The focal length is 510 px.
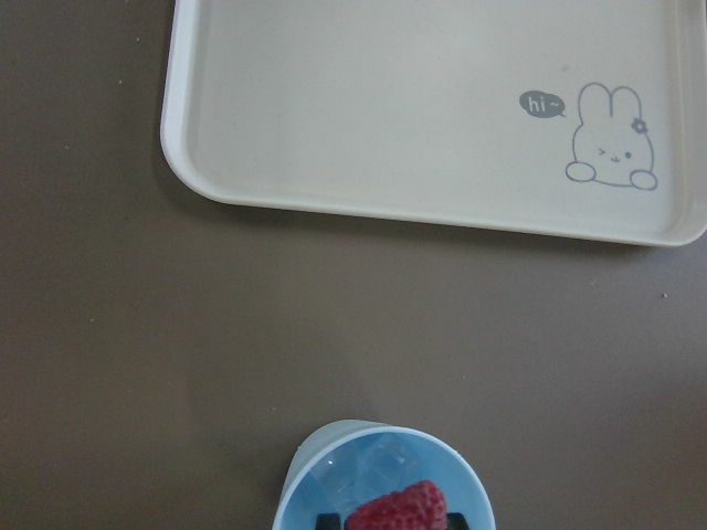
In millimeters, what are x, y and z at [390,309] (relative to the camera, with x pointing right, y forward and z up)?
(19, 264, -21)

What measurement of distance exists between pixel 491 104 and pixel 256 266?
0.521 ft

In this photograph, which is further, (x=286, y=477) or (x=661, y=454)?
(x=661, y=454)

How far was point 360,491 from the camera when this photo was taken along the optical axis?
23.3 cm

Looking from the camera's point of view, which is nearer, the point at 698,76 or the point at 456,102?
the point at 456,102

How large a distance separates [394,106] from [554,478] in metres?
0.214

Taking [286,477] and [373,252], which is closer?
[286,477]

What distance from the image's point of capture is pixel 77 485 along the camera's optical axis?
226 millimetres

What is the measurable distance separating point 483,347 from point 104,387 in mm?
186

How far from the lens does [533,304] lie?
0.279 m

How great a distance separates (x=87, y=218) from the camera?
24.2 centimetres

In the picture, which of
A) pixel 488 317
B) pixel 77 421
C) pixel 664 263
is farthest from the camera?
pixel 664 263

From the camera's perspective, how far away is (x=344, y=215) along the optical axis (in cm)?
26.6

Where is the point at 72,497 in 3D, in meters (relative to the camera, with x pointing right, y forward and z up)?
(-0.124, 0.225, -0.101)

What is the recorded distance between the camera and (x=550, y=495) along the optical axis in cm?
26.6

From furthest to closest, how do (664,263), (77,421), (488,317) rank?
(664,263) → (488,317) → (77,421)

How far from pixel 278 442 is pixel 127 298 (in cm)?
9.8

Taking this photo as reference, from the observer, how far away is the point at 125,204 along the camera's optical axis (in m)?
0.246

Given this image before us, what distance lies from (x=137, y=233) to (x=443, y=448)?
17.0 centimetres

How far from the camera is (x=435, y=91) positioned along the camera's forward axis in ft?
0.932

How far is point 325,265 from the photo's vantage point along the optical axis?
0.855 feet

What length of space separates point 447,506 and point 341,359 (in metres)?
0.084

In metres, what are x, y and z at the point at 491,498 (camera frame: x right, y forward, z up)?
(0.069, 0.260, -0.117)
